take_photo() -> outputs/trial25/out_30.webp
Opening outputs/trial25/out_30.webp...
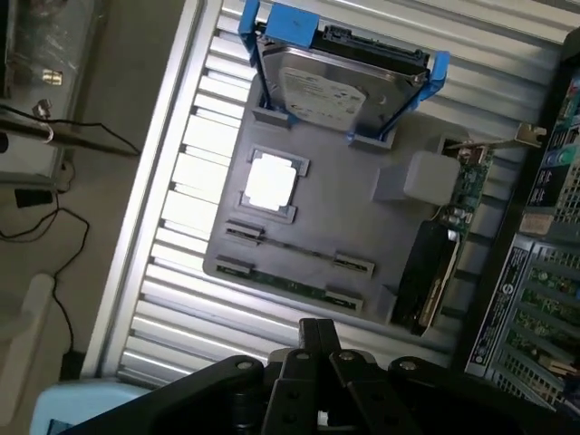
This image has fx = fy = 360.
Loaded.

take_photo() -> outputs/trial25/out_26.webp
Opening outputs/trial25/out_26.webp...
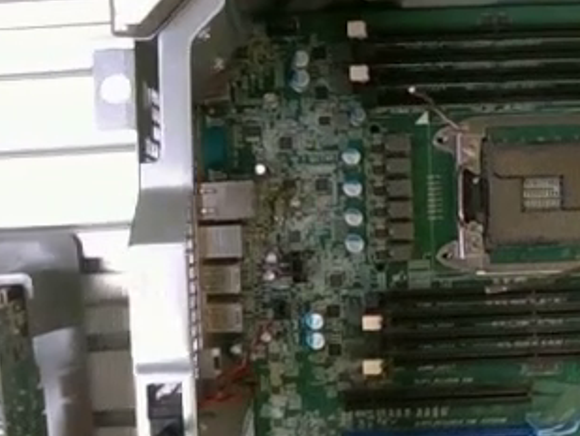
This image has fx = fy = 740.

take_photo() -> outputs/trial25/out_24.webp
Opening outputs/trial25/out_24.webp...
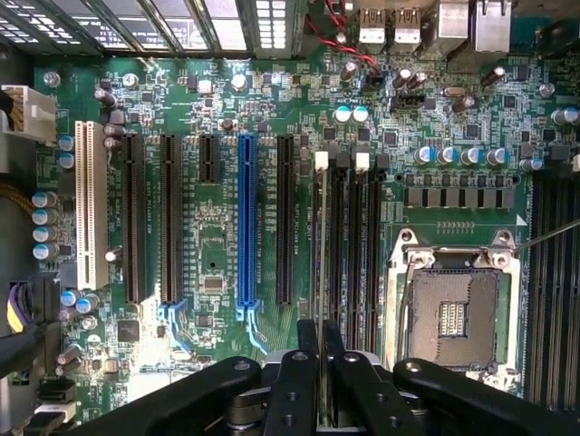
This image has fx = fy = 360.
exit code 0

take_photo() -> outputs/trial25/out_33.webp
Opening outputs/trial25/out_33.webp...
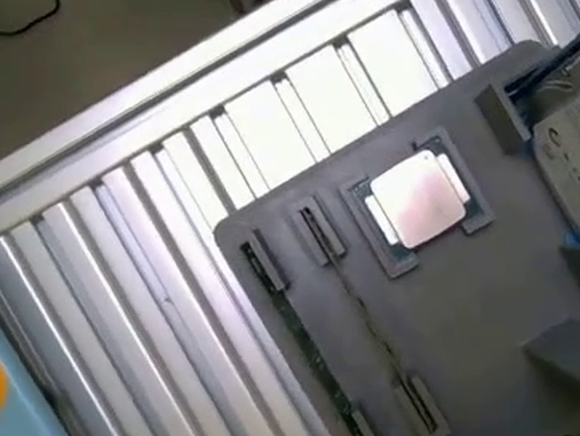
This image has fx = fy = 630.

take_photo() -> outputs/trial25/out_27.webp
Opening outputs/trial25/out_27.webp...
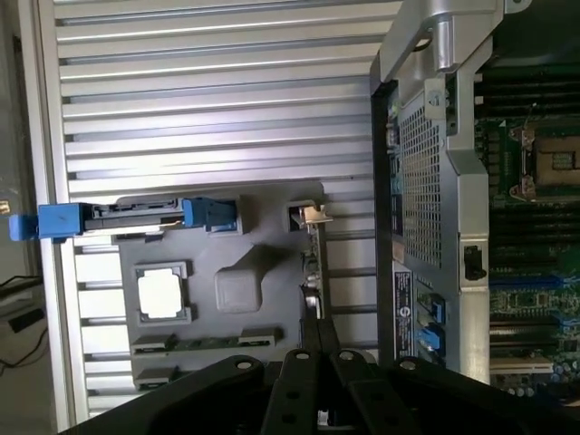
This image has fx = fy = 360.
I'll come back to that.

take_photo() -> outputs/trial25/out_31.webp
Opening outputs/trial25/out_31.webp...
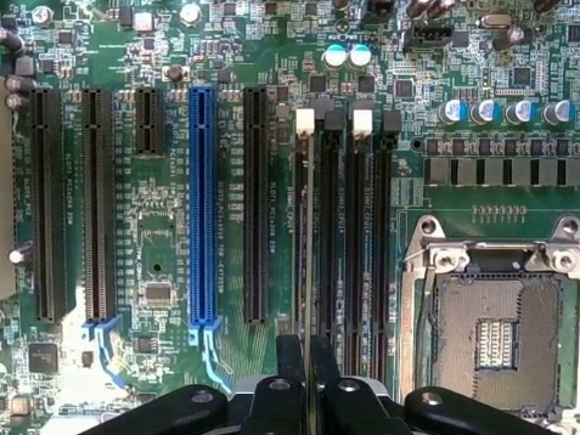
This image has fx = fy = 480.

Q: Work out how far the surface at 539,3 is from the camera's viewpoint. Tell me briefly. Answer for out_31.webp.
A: About 18.4 cm from the camera.
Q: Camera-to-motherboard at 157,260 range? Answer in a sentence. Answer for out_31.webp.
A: I'd say 18.9 cm.
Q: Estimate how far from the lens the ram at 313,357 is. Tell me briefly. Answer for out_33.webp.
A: 34.1 cm.
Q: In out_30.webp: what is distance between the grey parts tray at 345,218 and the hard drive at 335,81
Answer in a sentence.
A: The distance is about 15.2 cm.
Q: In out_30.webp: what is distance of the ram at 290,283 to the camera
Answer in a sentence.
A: I'd estimate 34.8 cm.
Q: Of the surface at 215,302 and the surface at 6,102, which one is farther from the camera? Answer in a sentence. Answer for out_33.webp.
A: The surface at 6,102 is deeper.
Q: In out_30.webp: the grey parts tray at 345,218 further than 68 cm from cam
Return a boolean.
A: false
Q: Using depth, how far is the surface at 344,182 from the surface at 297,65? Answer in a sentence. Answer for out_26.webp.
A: That's roughly 6.0 cm.
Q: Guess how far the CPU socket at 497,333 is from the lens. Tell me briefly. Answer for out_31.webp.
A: Around 19.4 cm.
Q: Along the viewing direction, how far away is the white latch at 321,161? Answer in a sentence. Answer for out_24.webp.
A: It's 17.9 cm away.
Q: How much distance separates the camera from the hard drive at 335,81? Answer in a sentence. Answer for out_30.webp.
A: It's about 22.7 cm away.
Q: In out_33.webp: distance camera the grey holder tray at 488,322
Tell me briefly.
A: 33.9 cm, roughly.
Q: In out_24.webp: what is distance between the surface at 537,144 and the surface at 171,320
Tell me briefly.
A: About 22.1 cm.
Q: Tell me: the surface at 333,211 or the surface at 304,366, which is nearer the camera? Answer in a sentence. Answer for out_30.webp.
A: It looks like the surface at 304,366 is nearer.
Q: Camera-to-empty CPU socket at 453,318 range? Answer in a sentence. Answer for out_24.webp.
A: The depth is 20.0 cm.
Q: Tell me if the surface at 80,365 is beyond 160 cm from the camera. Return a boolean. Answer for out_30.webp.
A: false
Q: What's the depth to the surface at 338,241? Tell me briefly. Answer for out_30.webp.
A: About 35.1 cm.
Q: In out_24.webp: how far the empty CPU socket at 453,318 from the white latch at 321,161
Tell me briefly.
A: Roughly 11.6 cm.
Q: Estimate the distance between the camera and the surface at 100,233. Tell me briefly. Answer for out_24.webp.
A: Approximately 18.6 cm.
